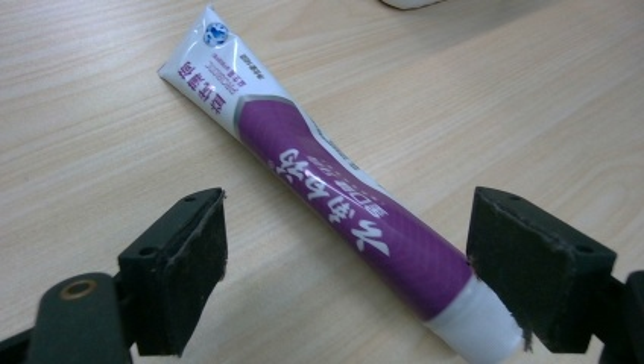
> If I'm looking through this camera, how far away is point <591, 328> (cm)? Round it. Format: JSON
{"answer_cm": 6}
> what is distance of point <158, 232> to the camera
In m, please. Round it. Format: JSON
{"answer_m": 0.07}
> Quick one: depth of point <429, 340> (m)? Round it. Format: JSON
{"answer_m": 0.13}
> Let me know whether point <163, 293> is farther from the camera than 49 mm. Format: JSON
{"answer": true}
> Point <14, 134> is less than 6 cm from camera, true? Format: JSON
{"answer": false}
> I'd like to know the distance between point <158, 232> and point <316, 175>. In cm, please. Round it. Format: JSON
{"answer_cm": 6}
